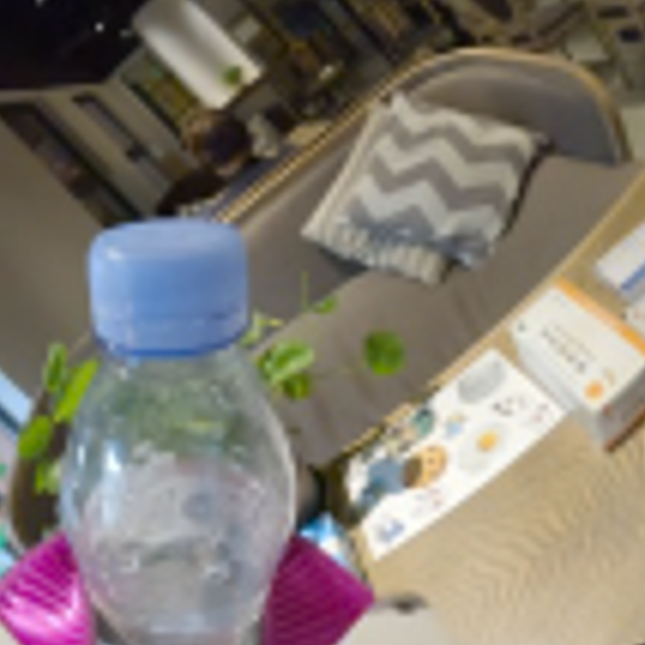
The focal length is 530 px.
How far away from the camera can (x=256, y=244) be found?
140.2 cm

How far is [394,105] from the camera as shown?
1295 millimetres

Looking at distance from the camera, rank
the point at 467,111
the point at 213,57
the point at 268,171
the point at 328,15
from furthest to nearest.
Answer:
the point at 328,15
the point at 213,57
the point at 268,171
the point at 467,111

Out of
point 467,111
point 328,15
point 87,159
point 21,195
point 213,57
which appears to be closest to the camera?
point 467,111

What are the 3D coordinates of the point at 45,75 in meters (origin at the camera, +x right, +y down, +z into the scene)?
(-2.383, -2.289, 3.910)

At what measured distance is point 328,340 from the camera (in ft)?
4.192

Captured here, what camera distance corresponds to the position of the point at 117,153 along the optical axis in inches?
185.96

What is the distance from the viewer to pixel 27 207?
97.19 inches

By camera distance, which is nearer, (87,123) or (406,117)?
(406,117)

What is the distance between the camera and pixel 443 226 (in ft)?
3.743

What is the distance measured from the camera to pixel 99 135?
15.024 ft

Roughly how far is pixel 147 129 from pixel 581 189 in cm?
548.1

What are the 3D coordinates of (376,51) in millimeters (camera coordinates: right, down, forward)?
(777, -3025, 5420)

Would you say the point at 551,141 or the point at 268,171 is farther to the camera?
the point at 268,171

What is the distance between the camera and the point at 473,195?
1.132 metres

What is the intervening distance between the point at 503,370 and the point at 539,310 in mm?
81

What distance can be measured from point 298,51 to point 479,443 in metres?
5.784

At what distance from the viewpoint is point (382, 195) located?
3.957 ft

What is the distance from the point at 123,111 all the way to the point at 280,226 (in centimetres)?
501.0

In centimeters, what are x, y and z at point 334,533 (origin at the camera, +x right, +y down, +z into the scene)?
(1.8, 18.4, 44.1)

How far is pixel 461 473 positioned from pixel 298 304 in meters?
1.029

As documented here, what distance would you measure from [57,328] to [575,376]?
83.76 inches

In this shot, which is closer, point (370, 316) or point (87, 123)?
point (370, 316)
